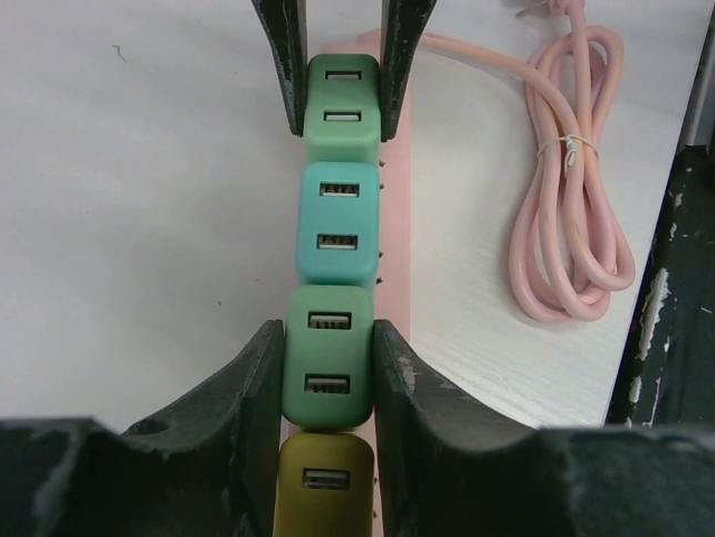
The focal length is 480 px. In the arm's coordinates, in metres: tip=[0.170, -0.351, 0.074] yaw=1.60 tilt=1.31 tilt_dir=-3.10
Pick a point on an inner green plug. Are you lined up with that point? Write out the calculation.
Inner green plug: pixel (329, 357)
Going straight down, the gripper lands at: (329, 330)
Error right in the picture ≈ 0.001 m
Error up in the picture ≈ -0.012 m
Picture right, in the arm's axes = (cos(yaw), sin(yaw)) = (cos(1.60), sin(1.60)) = (-0.029, 1.000)
Picture up, in the arm's axes = (-sin(yaw), cos(yaw)) = (-1.000, -0.029)
Move = error right · picture right + error up · picture up = 0.001 · (-0.029, 1.000) + (-0.012) · (-1.000, -0.029) = (0.012, 0.001) m
Target = tip + move = (0.170, -0.351) + (0.012, 0.001) = (0.182, -0.350) m
Distance to move = √(0.012² + 0.001²) = 0.012 m
Lined up (within 0.02 m)? 0.012 < 0.02, so yes
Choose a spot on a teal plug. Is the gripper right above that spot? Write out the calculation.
Teal plug: pixel (337, 224)
Going straight down, the gripper lands at: (329, 330)
Error right in the picture ≈ 0.004 m
Error up in the picture ≈ 0.029 m
Picture right, in the arm's axes = (cos(yaw), sin(yaw)) = (cos(1.60), sin(1.60)) = (-0.029, 1.000)
Picture up, in the arm's axes = (-sin(yaw), cos(yaw)) = (-1.000, -0.029)
Move = error right · picture right + error up · picture up = 0.004 · (-0.029, 1.000) + 0.029 · (-1.000, -0.029) = (-0.029, 0.003) m
Target = tip + move = (0.170, -0.351) + (-0.029, 0.003) = (0.141, -0.348) m
Distance to move = √((-0.029)² + 0.003²) = 0.029 m
Lined up (within 0.02 m)? 0.029 ≥ 0.02, so no
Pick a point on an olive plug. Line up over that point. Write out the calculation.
Olive plug: pixel (325, 482)
Going straight down, the gripper lands at: (329, 330)
Error right in the picture ≈ 0.000 m
Error up in the picture ≈ -0.044 m
Picture right, in the arm's axes = (cos(yaw), sin(yaw)) = (cos(1.60), sin(1.60)) = (-0.029, 1.000)
Picture up, in the arm's axes = (-sin(yaw), cos(yaw)) = (-1.000, -0.029)
Move = error right · picture right + error up · picture up = 0.000 · (-0.029, 1.000) + (-0.044) · (-1.000, -0.029) = (0.044, 0.001) m
Target = tip + move = (0.170, -0.351) + (0.044, 0.001) = (0.214, -0.350) m
Distance to move = √(0.044² + 0.001²) = 0.044 m
Lined up already (within 0.02 m)? 0.044 ≥ 0.02, so no
